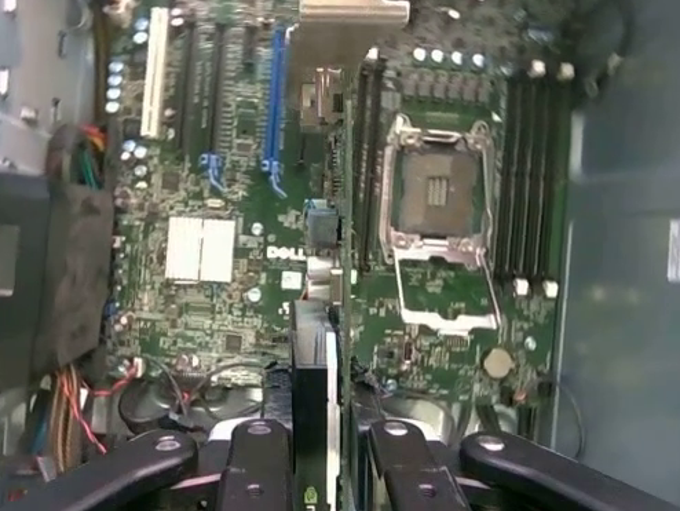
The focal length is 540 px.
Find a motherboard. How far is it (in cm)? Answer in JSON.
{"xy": [234, 218], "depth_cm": 36.9}
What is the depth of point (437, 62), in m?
0.38
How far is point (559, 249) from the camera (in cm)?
37.4
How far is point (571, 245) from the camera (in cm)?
36.7
